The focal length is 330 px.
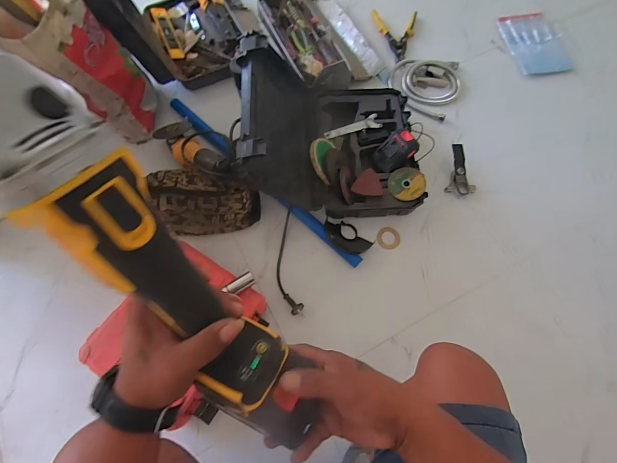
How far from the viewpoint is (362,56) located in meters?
1.04

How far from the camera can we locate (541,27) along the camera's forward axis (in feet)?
3.56

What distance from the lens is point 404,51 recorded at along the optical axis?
1.05m

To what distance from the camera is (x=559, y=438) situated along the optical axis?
756mm

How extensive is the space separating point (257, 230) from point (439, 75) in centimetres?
74.4

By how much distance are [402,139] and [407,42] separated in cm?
46.9

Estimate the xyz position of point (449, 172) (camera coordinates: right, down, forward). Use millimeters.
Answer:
(389, -162, 900)

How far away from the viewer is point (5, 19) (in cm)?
61.3

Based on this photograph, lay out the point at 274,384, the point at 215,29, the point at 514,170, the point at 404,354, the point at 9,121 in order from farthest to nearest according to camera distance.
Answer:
the point at 215,29 → the point at 514,170 → the point at 404,354 → the point at 274,384 → the point at 9,121

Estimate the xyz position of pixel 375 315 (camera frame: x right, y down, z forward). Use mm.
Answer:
(159, 200, 782)

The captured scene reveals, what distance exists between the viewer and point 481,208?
0.88 m

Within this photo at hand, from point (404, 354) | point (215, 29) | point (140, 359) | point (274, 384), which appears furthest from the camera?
point (215, 29)

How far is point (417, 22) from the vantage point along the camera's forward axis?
1.11 metres

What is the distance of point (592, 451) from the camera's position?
72.8 centimetres

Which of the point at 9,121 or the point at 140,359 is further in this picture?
the point at 140,359

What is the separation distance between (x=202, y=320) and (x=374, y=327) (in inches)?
22.72

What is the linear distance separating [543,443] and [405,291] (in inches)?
18.34

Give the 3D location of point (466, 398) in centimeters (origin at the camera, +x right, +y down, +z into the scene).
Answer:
(21.6, 22.8, 44.7)

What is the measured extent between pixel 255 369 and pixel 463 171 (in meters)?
0.82

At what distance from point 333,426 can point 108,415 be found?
0.682ft

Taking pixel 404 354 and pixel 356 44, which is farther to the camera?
pixel 356 44

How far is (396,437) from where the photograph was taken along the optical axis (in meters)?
0.31

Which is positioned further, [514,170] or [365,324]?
[514,170]
